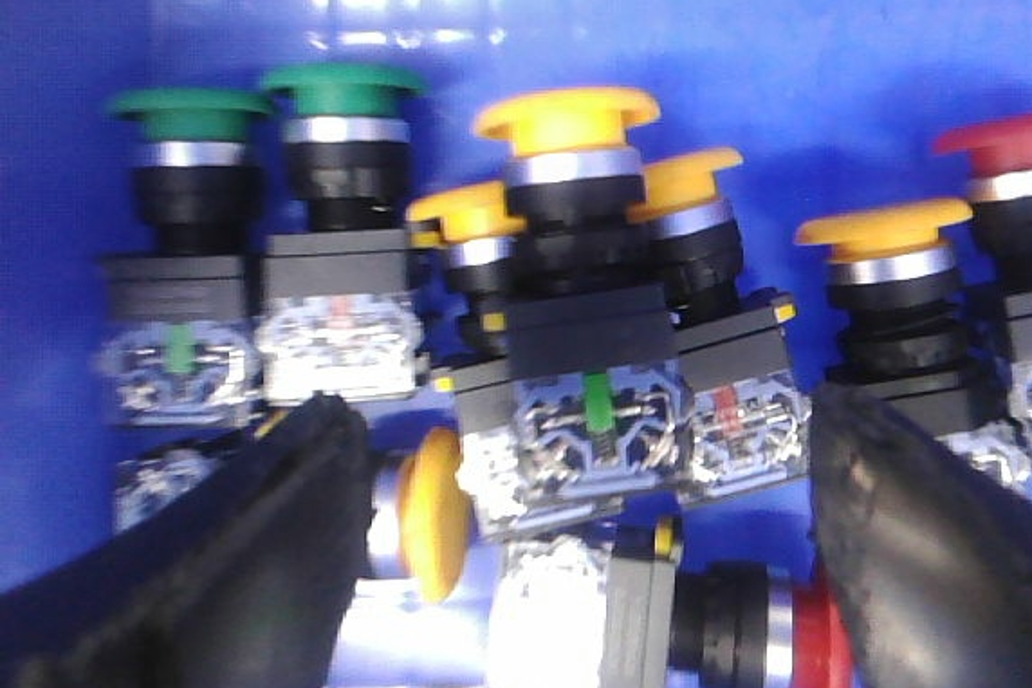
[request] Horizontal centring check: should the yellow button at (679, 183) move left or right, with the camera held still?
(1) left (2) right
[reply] (1)
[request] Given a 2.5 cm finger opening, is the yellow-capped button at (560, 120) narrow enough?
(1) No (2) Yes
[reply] (2)
